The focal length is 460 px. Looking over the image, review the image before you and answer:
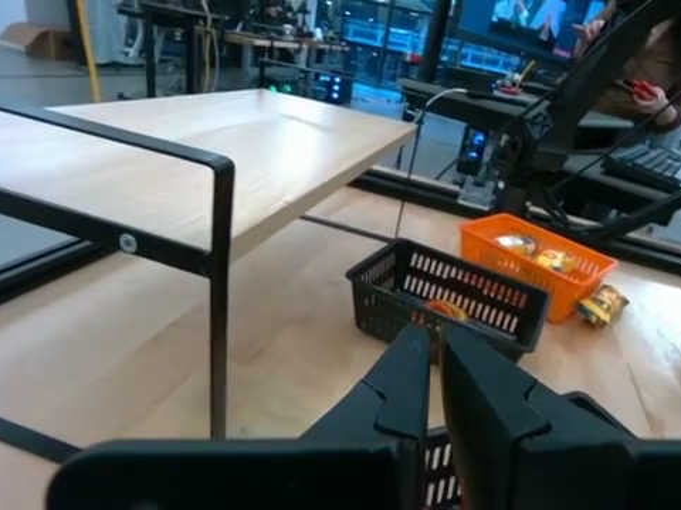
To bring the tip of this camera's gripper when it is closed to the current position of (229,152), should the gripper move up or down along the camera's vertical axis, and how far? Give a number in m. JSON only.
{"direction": "up", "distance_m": 0.085}

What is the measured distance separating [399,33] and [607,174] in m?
3.221

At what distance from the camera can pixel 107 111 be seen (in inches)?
13.33

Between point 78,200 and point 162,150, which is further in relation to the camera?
point 78,200

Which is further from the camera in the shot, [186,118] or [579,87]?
[579,87]

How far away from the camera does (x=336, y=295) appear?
1.488 ft

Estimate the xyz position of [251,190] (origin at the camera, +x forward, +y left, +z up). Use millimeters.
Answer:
(243, 45, 33)

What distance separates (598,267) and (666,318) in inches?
4.46

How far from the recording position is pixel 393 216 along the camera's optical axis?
681 millimetres

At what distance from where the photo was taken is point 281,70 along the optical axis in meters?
3.819

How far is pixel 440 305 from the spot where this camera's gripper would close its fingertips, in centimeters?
31.8

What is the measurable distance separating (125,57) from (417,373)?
14.222ft

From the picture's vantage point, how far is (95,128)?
17.5cm

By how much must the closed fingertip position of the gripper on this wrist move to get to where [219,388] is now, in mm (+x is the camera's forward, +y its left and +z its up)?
(96, 73, -38)

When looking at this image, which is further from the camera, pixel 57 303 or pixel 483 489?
pixel 57 303

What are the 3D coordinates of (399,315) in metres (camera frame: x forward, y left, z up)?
(0.369, -0.049, -0.049)

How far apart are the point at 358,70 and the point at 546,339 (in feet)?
12.452

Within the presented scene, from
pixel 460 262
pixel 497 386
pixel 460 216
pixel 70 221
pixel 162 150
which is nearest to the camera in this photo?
pixel 497 386

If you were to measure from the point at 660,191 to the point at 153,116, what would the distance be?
34.69 inches

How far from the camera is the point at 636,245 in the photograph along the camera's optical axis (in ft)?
2.239

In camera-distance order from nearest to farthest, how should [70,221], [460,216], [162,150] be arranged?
[162,150] → [70,221] → [460,216]

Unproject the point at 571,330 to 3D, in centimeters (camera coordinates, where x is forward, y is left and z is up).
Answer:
(45.2, -23.9, -7.9)

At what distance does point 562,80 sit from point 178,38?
11.924 feet

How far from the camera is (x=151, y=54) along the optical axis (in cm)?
342.3

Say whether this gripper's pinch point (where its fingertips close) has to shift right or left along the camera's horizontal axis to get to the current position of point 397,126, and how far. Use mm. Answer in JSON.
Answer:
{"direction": "right", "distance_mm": 42}

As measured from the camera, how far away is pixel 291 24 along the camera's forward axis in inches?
149.48

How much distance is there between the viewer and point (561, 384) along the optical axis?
0.371 meters
